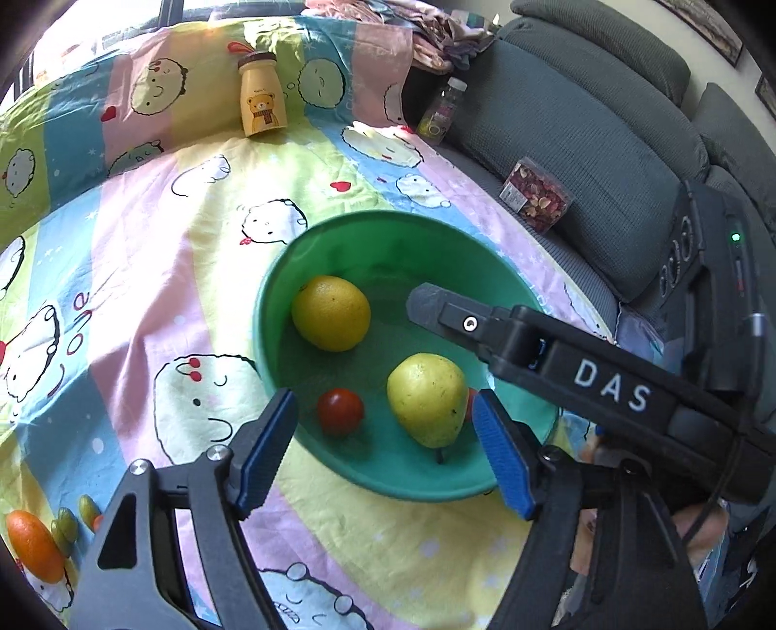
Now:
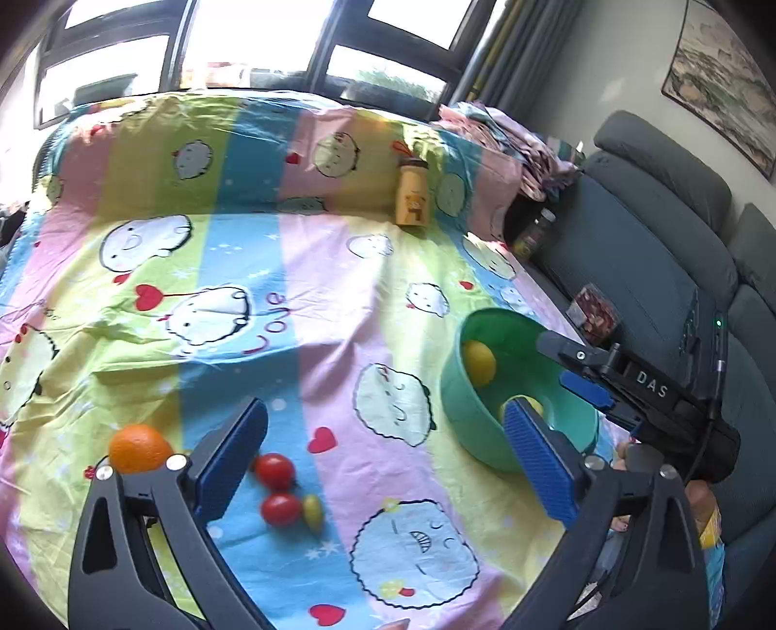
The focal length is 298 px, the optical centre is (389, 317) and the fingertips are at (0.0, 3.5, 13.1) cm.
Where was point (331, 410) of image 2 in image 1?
[142, 442]
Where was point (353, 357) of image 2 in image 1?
[147, 360]
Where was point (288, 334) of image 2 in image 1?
[83, 350]
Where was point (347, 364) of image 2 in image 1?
[142, 371]
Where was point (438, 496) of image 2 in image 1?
[295, 552]
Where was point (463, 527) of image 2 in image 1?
[351, 581]
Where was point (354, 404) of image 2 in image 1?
[157, 432]
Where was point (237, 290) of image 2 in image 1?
[48, 307]
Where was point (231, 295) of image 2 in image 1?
[44, 318]
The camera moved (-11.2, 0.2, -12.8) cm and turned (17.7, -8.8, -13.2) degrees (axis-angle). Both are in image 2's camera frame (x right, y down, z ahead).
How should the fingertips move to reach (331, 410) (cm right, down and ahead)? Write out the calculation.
Match in image 1: (142, 442)
Lens distortion: too large to triangulate
Depth by eye ≈ 26.1 cm
Right of the camera ≈ -5.4 cm
Down from the camera ≈ 8.6 cm
Offset = (right, down, depth) - fingertips = (-5.4, 8.6, 26.1) - (0.0, 3.5, 13.1) = (-5.4, 5.1, 13.0) cm
If I closed now, would that point be between the fingertips? no
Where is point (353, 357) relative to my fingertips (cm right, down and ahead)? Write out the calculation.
Match in image 1: (147, 360)
Lens distortion: too large to triangulate
Depth by eye ≈ 29.0 cm
Right of the camera = (x - centre x) × depth / focal length = (353 - 389) × 29.0 / 298 = -3.5 cm
Down from the camera = (y - centre y) × depth / focal length = (357 - 317) × 29.0 / 298 = 3.9 cm
Offset = (right, down, depth) - fingertips = (-3.5, 3.9, 29.0) - (0.0, 3.5, 13.1) = (-3.5, 0.4, 15.9) cm
If I closed now, would that point be between the fingertips? no
